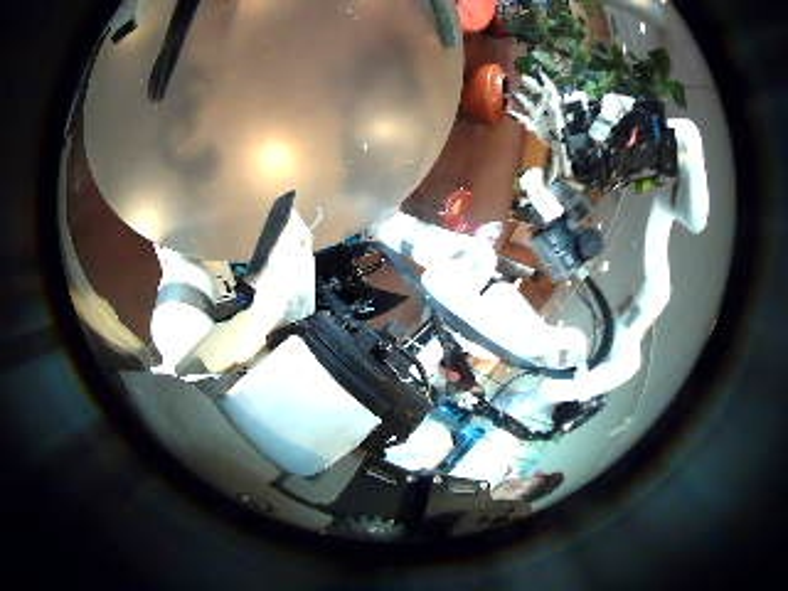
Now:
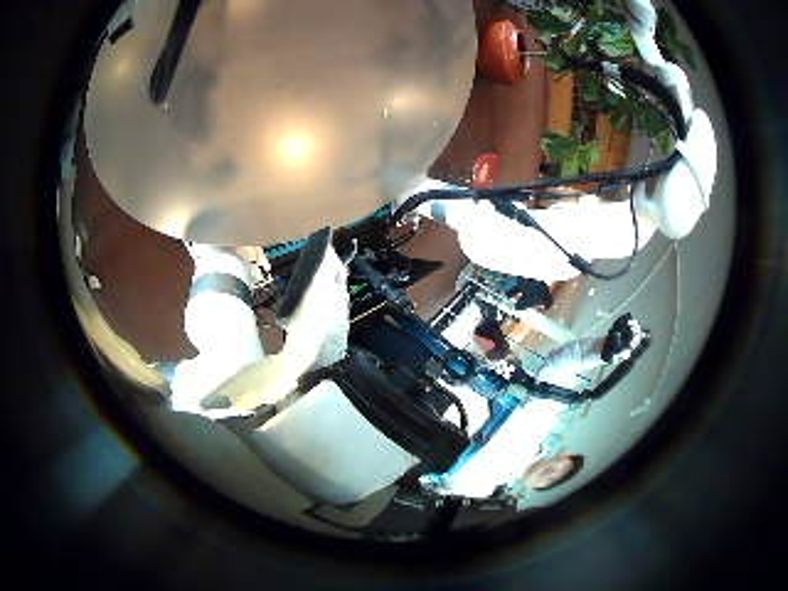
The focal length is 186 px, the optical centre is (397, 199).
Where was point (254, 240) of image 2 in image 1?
[223, 254]
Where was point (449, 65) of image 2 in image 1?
[431, 106]
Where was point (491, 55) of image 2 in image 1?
[475, 95]
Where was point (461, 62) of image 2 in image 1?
[444, 105]
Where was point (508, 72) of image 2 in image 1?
[490, 113]
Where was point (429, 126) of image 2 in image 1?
[405, 164]
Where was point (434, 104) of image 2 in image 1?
[412, 143]
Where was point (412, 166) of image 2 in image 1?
[386, 195]
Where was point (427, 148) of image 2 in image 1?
[400, 185]
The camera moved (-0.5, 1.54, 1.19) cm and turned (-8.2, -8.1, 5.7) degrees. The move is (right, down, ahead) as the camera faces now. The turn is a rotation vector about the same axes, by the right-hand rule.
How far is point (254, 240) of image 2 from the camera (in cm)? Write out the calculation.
Match in image 1: (223, 254)
Lens distortion: too large to triangulate
Estimated depth ≈ 23.4 cm
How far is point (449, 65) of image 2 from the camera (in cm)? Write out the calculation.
Match in image 1: (431, 106)
Lens distortion: too large to triangulate
Estimated depth ≈ 37.6 cm
